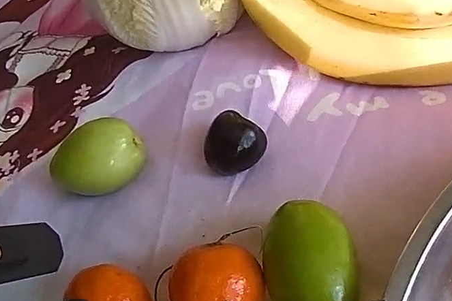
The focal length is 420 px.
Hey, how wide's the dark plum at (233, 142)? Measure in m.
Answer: 0.028 m
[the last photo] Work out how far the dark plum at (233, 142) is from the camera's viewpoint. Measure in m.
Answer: 0.195 m
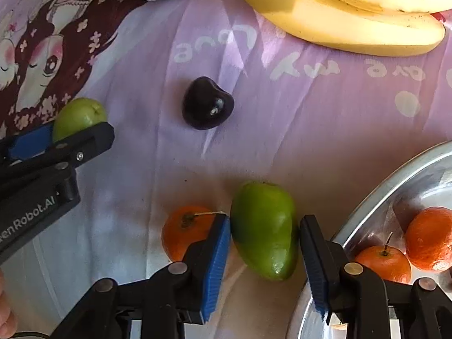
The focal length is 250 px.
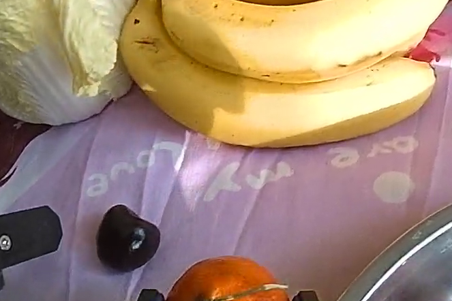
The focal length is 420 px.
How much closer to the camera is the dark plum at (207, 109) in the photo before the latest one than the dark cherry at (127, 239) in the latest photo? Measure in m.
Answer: 0.049 m
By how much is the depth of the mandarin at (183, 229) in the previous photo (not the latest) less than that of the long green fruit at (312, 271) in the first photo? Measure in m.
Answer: 0.022 m
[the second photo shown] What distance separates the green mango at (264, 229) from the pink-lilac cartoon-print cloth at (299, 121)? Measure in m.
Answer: 0.067 m
